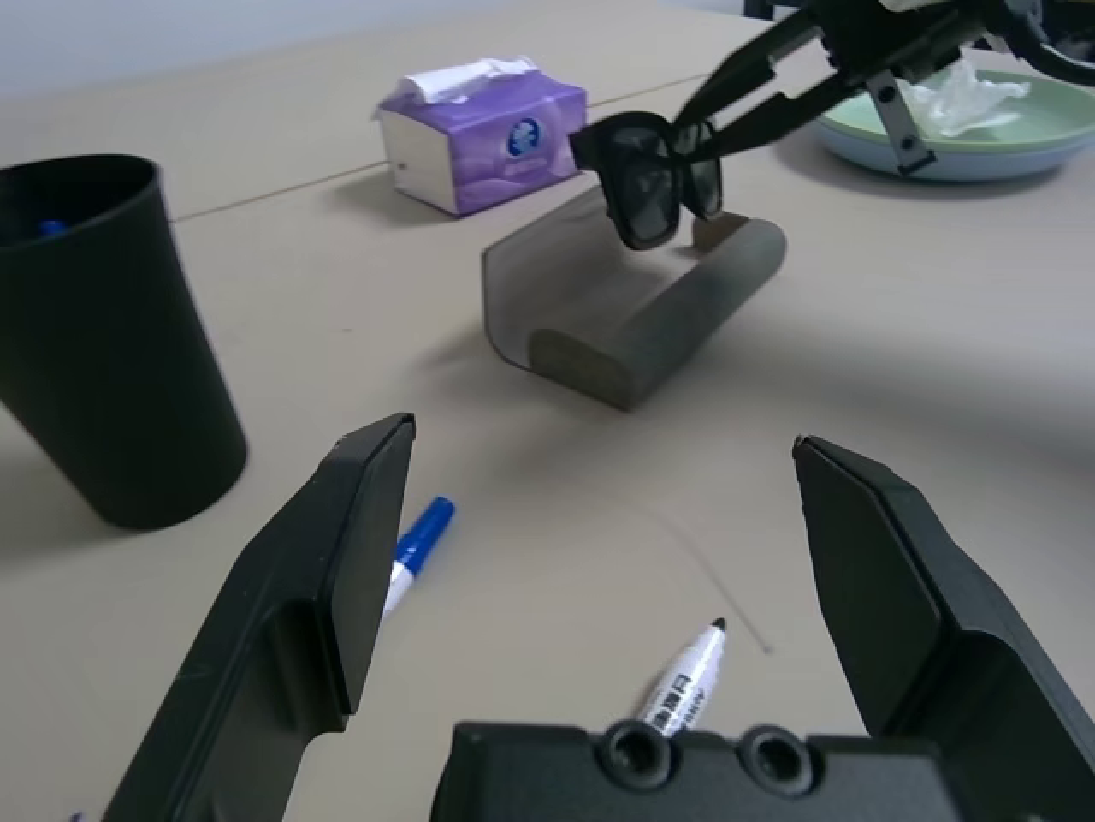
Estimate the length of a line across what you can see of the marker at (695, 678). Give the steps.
Actual size ≈ 1.4 cm
Edges: (670, 664), (713, 688)
Apparent size = √((713 - 670)² + (688 - 664)²) = 49 px
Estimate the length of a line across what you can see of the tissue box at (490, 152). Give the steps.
Actual size ≈ 7.8 cm
Edges: (478, 89), (500, 201)
Apparent size = √((500 - 478)² + (201 - 89)²) = 114 px
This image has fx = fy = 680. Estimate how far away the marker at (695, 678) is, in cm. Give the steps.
Depth = focal length × actual size / apparent size = 680 × 1.4 / 49 = 19.4 cm
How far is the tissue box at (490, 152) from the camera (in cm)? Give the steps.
Depth = focal length × actual size / apparent size = 680 × 7.8 / 114 = 46.5 cm
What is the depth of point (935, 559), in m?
0.086
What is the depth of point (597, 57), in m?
0.820
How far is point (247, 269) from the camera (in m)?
0.432
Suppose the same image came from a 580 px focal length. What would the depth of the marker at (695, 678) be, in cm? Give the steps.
Depth = focal length × actual size / apparent size = 580 × 1.4 / 49 = 16.6 cm
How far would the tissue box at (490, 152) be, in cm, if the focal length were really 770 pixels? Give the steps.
Depth = focal length × actual size / apparent size = 770 × 7.8 / 114 = 52.7 cm
